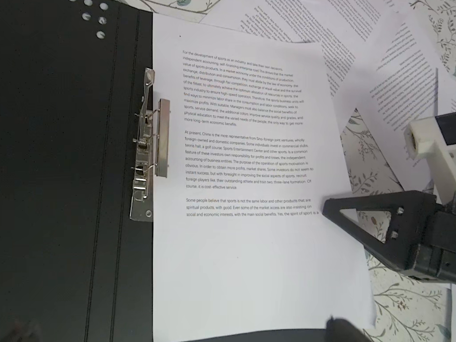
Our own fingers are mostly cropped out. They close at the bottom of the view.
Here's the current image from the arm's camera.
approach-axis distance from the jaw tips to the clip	19.3 cm
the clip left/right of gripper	left
